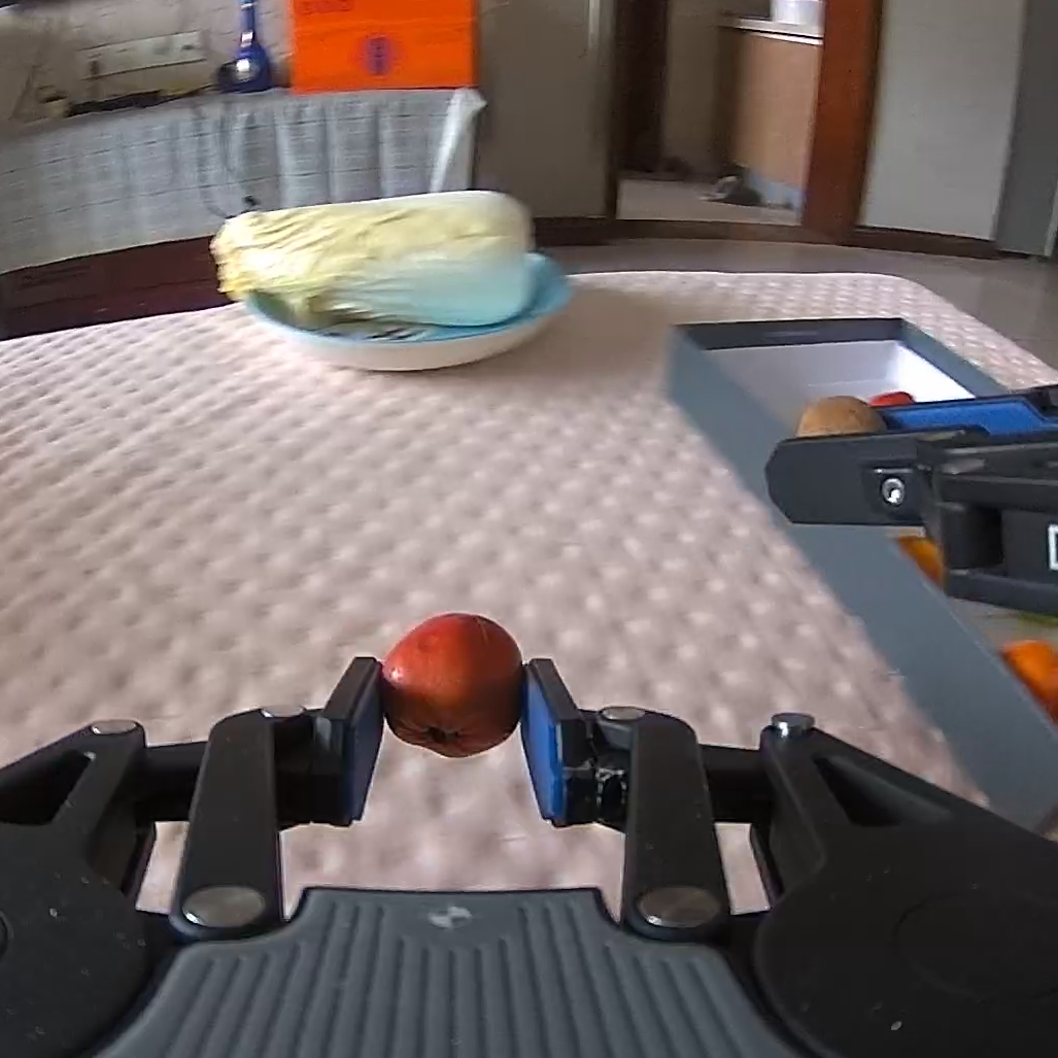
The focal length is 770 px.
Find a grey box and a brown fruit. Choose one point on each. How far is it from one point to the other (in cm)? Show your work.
Grey box: at (721, 379), depth ≈ 34.4 cm
Brown fruit: at (452, 681), depth ≈ 13.7 cm
Difference in the image plane ≈ 15.4 cm
Depth difference = 34.4 - 13.7 = 20.7 cm
Total distance = sqrt(difference in the image plane^2 + depth difference^2) = sqrt(15.4^2 + 20.7^2) = 25.8 cm
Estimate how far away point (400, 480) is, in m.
0.347
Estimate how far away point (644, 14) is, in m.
2.949
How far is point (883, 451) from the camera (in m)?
0.130
